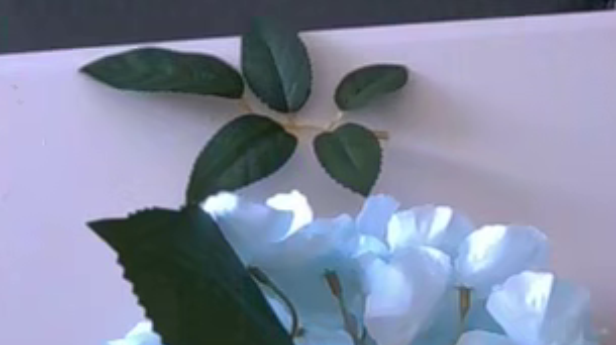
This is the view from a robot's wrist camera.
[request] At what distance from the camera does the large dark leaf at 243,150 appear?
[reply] Depth: 354 mm.
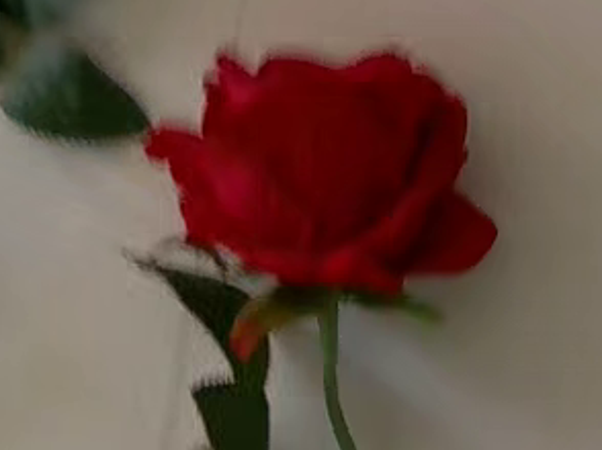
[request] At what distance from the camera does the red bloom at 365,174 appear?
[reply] Depth: 188 mm.
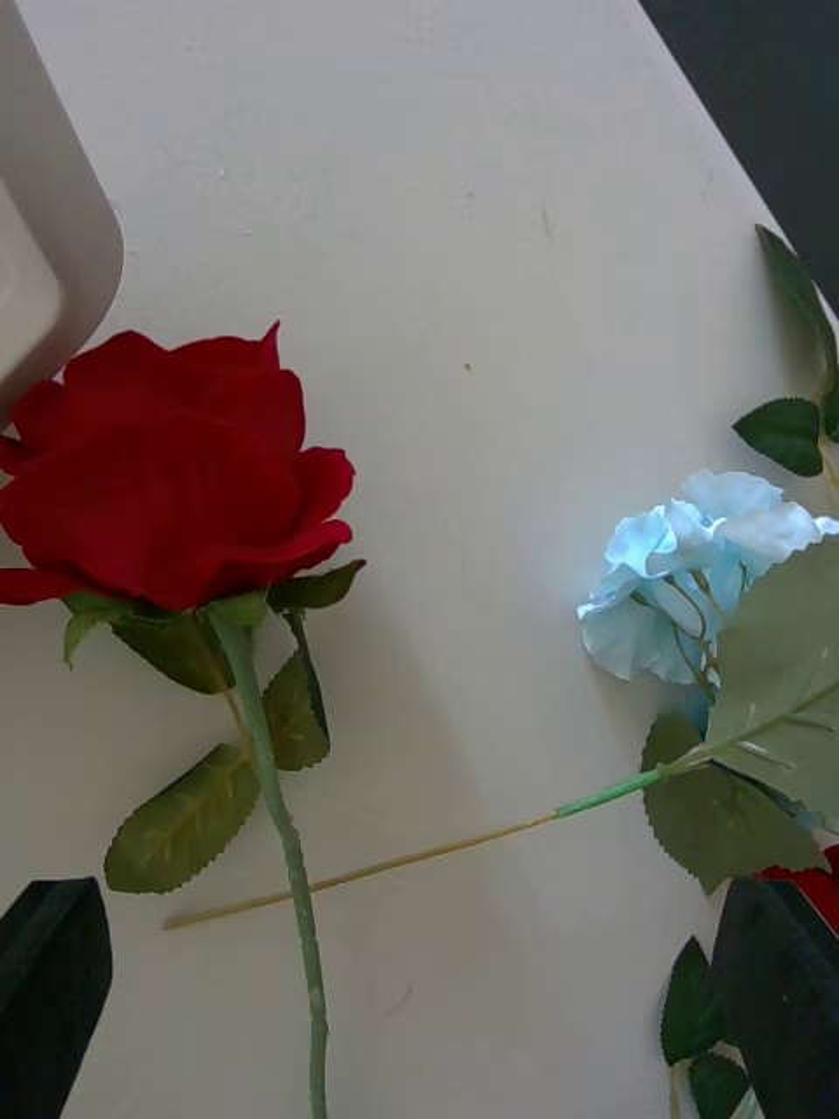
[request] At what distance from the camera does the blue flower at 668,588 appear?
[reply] Depth: 254 mm.
